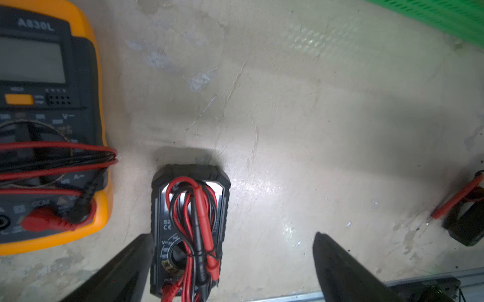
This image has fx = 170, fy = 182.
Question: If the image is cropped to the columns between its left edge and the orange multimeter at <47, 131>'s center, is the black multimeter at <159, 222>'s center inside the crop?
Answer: No

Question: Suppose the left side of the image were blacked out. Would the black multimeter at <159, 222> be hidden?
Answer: Yes

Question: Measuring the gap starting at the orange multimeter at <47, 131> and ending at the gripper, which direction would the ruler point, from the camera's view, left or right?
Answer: Right

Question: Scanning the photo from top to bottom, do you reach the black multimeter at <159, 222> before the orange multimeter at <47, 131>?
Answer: No

